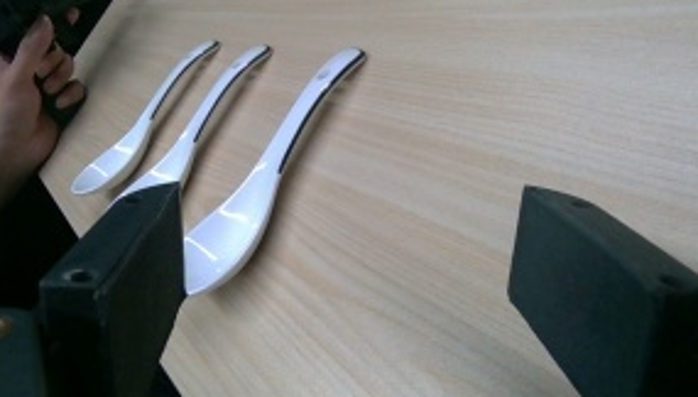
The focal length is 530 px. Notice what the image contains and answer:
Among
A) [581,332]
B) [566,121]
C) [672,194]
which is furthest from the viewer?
[566,121]

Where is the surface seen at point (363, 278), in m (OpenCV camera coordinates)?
(0.004, 0.027, 0.182)

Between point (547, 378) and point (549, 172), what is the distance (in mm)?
57

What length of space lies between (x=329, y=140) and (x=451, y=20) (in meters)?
0.069

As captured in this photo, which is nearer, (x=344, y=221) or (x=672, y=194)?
(x=672, y=194)

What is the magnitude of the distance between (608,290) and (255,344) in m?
0.146

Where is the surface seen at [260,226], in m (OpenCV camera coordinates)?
(-0.036, 0.011, 0.213)

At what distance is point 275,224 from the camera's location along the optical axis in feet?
0.732

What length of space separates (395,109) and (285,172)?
2.27 inches

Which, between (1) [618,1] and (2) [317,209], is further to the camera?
(2) [317,209]

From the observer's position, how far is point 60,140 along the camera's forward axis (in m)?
0.476

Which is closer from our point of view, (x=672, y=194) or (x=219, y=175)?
(x=672, y=194)

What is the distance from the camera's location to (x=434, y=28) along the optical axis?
0.721 ft

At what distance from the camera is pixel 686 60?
0.150 meters

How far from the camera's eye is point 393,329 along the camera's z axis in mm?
166

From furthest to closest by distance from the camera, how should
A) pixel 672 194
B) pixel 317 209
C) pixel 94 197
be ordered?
pixel 94 197 → pixel 317 209 → pixel 672 194

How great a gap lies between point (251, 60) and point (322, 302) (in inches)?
6.25

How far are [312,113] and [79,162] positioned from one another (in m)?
0.275

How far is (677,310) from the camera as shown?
2.71 inches

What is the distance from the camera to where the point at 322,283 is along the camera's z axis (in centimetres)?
19.2

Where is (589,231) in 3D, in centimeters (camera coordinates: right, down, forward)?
(3.5, 0.5, 8.3)

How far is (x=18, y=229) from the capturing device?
464mm

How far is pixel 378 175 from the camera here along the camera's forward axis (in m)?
0.200
